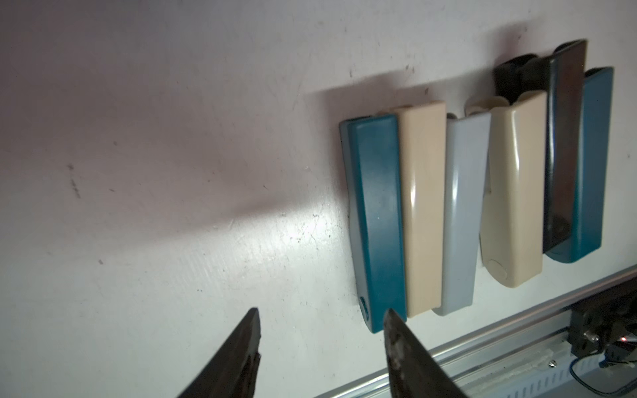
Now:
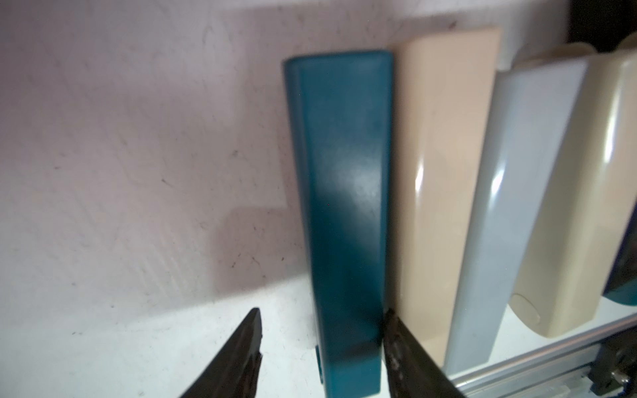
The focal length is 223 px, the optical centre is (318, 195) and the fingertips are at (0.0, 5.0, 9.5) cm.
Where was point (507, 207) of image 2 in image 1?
[463, 205]
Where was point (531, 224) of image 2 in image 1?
[480, 213]
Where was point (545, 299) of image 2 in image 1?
[507, 262]
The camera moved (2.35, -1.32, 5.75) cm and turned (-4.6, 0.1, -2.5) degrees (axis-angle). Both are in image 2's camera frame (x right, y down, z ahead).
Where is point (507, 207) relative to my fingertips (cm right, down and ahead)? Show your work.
Same point in image 1: (463, 205)
Lens distortion: small
Corrected for the turn = (463, 205) rotated by (4.6, -0.1, 2.5) degrees = (462, 193)
Shift in x = 462 - 507 = -45 px
Pixels from centre = 462 - 318 = 144 px
Depth = (focal length · move right - pixels from centre · move ahead) / shift = (223 · 2.35 - 144 · 5.75) / (-45) = (524.05 - 828) / (-45) = -303.95 / (-45) = 6.8 cm
Right of the camera = (x - centre x) · depth / focal length = (507 - 318) · 6.8 / 223 = 5.8 cm
Down from the camera = (y - centre y) · depth / focal length = (207 - 195) · 6.8 / 223 = 0.4 cm
Offset = (right, down, depth) - fingertips = (5.8, 0.4, 6.8) - (0.0, 5.0, 9.5) = (5.8, -4.6, -2.7) cm
Between the fingers? no
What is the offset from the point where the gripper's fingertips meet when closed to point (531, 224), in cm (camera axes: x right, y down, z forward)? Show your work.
Same point in image 1: (480, 213)
Lens distortion: small
Corrected for the turn = (480, 213) rotated by (4.6, -0.1, 2.5) degrees = (478, 202)
Shift in x = 478 - 531 = -53 px
Pixels from centre = 478 - 318 = 160 px
Depth = (focal length · move right - pixels from centre · move ahead) / shift = (223 · 2.35 - 160 · 5.75) / (-53) = (524.05 - 920) / (-53) = -395.95 / (-53) = 7.5 cm
Right of the camera = (x - centre x) · depth / focal length = (531 - 318) · 7.5 / 223 = 7.2 cm
Down from the camera = (y - centre y) · depth / focal length = (224 - 195) · 7.5 / 223 = 1.0 cm
Offset = (right, down, depth) - fingertips = (7.2, 1.0, 7.5) - (0.0, 5.0, 9.5) = (7.2, -4.0, -2.0) cm
Between the fingers? no
